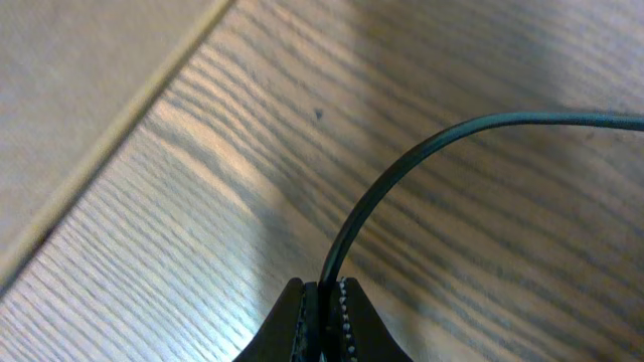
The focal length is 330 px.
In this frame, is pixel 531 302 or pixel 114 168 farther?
pixel 114 168

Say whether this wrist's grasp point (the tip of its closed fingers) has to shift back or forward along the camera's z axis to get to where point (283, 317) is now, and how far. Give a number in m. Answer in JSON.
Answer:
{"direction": "back", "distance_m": 0.026}

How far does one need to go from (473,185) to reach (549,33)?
0.228 feet

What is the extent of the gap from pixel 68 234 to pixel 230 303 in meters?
0.075

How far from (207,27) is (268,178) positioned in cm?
7.3

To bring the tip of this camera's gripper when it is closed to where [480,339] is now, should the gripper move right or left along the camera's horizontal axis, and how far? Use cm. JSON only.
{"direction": "right", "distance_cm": 5.7}

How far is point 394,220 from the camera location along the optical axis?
0.124m

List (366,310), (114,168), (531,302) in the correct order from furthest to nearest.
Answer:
(114,168)
(531,302)
(366,310)

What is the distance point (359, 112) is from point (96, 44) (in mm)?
119

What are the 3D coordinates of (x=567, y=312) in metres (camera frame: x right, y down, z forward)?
(0.086, 0.046, 0.114)

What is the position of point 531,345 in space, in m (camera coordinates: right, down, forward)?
(0.073, 0.058, 0.114)

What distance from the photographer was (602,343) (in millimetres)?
112

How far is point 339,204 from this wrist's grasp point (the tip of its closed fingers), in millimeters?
41

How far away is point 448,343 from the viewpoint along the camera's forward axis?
0.117 meters

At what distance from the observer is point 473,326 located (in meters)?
0.117

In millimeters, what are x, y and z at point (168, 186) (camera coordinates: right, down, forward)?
(-64, 2, 134)

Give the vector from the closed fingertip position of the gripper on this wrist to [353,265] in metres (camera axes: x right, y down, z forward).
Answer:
(0.012, -0.002, 0.027)

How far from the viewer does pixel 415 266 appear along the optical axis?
12.1cm

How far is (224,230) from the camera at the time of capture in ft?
0.424

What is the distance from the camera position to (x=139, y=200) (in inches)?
5.29

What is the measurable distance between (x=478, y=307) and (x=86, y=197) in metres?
0.161

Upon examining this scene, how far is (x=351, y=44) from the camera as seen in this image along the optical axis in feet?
0.445

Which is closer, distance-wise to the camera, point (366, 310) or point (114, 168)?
point (366, 310)

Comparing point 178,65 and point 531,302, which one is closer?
point 531,302

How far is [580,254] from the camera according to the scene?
117 millimetres

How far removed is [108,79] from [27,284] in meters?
0.091

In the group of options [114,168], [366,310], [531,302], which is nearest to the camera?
[366,310]
